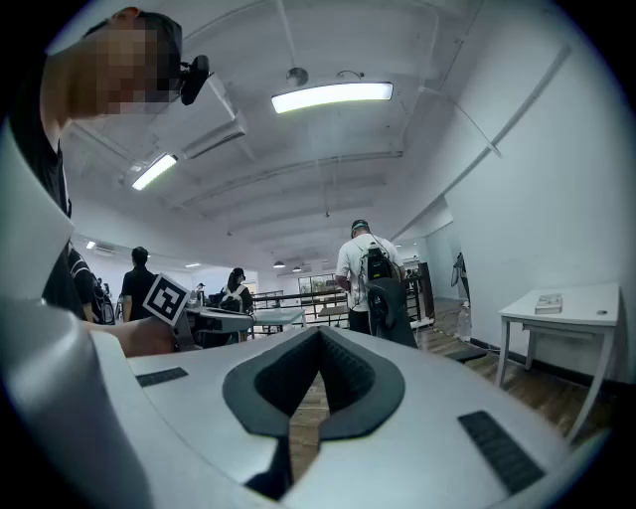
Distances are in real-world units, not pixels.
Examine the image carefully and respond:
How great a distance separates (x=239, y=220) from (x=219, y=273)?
2007 millimetres

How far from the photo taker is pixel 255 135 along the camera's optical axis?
1946mm

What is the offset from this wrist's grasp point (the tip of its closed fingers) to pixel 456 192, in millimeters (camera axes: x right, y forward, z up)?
(1739, 1350, 809)

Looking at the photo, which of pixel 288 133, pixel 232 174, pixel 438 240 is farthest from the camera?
pixel 438 240

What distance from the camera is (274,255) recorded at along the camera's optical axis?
5739 millimetres

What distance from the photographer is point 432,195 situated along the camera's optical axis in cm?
193.3

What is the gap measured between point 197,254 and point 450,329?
6.460m

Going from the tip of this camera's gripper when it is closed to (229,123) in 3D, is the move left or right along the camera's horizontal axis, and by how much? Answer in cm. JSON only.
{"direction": "left", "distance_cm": 101.1}

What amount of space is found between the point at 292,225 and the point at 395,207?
330.3 cm

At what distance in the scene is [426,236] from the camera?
4.718 meters

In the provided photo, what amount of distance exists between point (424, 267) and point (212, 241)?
5.909m

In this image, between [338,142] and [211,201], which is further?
[211,201]

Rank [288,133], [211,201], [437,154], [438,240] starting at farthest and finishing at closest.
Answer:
[438,240] → [211,201] → [288,133] → [437,154]

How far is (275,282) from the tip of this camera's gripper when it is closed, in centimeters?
531.7

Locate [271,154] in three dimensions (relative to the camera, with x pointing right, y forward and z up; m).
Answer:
(-0.868, 2.369, 1.745)

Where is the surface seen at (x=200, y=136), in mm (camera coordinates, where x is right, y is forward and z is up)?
(-1455, 1270, 1398)

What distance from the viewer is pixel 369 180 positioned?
3605mm

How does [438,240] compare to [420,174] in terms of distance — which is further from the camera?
[438,240]

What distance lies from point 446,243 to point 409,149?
312.4 centimetres

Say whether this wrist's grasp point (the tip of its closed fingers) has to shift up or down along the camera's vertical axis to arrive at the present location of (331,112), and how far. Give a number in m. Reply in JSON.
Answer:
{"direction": "up", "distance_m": 2.070}

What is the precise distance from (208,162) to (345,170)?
2.859 metres

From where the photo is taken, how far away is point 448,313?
2.694 m

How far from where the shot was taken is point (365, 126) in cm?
196.3

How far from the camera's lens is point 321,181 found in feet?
10.904

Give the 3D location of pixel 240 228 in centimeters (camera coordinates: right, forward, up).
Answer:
(-265.1, 468.8, 79.4)

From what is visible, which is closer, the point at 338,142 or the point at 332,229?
the point at 338,142

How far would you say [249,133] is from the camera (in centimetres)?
189.3
